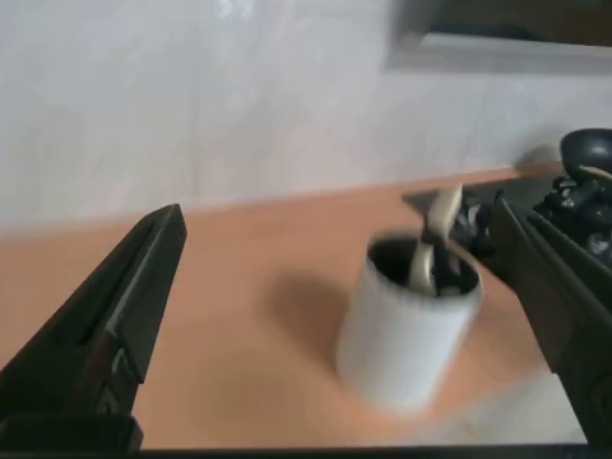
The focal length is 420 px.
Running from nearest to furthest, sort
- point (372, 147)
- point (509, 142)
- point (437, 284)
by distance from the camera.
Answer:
point (437, 284) → point (372, 147) → point (509, 142)

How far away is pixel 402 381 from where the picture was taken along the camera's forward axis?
0.529 m

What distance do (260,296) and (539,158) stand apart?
121.1 cm

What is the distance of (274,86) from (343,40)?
0.168 m

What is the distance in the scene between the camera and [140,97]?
740 millimetres

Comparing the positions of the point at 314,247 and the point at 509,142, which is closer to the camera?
the point at 314,247

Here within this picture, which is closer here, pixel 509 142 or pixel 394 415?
pixel 394 415

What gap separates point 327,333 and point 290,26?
0.561 metres

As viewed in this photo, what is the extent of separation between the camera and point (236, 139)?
0.873 m

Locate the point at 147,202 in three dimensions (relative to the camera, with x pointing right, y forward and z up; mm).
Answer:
(-327, 855, 57)

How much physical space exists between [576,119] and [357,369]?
1.316m

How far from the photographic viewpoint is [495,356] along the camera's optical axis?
66.9cm

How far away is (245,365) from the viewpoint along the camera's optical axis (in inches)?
22.37

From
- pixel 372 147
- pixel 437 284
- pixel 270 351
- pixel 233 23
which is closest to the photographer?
pixel 437 284

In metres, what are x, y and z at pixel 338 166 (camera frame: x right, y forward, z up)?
(0.079, 1.035, 0.158)

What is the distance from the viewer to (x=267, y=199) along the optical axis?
0.975 m

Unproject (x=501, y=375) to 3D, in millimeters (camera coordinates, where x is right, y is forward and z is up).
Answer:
(305, 639, -227)

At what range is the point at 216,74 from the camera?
772 mm

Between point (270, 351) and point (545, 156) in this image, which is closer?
point (270, 351)

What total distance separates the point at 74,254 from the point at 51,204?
0.157 meters

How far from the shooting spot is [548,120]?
131.1cm

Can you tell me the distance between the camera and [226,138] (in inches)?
33.91

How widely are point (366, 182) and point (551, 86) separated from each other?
0.644 metres
